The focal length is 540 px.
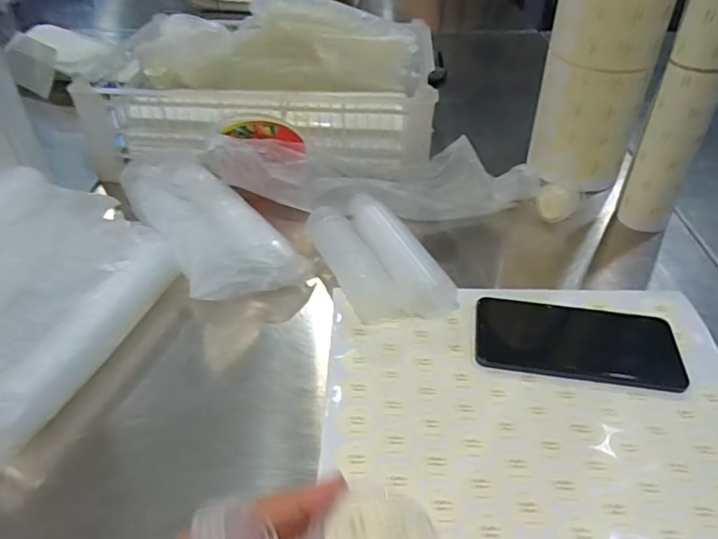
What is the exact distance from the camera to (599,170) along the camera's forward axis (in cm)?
59.8

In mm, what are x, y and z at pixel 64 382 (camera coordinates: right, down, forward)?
(-218, 83, 399)

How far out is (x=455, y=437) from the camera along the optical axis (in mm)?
378

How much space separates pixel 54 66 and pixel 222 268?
0.636 meters

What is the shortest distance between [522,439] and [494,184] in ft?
1.100

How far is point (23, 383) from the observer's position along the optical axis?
0.381 metres

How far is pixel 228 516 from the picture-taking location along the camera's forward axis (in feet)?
0.707

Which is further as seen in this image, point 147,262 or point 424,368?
point 147,262

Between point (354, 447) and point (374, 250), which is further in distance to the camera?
point (374, 250)

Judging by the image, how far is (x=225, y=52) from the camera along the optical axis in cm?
71.7

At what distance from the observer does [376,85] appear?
2.421 feet

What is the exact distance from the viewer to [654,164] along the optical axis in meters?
0.532

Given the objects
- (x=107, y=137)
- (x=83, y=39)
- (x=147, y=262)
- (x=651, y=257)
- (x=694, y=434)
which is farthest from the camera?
(x=83, y=39)

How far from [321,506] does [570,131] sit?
0.520 m

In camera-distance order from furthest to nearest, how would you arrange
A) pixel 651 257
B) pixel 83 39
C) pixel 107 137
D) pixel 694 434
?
1. pixel 83 39
2. pixel 107 137
3. pixel 651 257
4. pixel 694 434

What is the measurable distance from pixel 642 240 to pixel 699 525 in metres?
0.319

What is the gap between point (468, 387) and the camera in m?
0.418

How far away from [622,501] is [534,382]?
0.107 metres

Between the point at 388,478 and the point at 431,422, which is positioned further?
the point at 431,422

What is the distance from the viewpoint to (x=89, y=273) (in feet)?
1.522

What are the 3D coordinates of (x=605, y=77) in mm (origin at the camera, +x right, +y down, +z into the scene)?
(253, -198, 556)

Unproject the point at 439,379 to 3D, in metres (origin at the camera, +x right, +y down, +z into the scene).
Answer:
(0.063, 0.086, 0.424)

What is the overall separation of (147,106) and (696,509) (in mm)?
620
